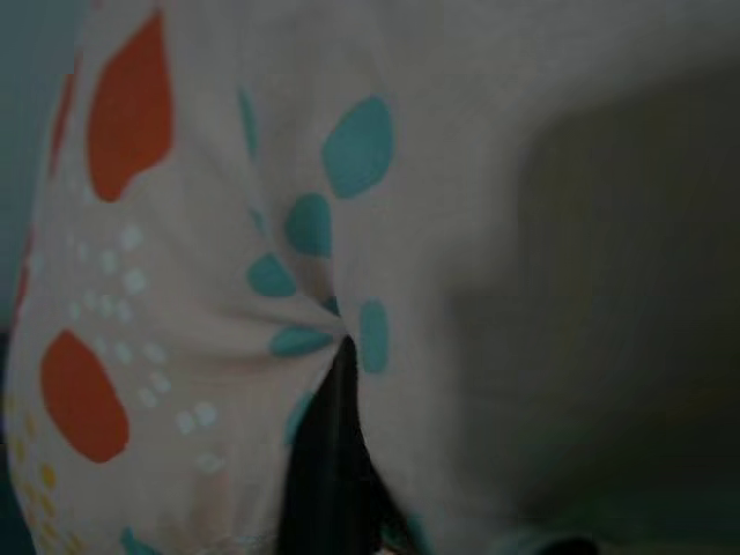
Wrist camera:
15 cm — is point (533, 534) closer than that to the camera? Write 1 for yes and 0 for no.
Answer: 1
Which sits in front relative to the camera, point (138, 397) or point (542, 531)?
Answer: Point (542, 531).
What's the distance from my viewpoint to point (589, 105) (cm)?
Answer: 7.0 cm.
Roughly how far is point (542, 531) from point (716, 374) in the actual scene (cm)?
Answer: 3.4 cm.
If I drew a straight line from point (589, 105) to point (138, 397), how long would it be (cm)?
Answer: 13.7 cm.
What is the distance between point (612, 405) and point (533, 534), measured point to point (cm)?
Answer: 2.2 cm.
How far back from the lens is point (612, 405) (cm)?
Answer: 7.2 cm.
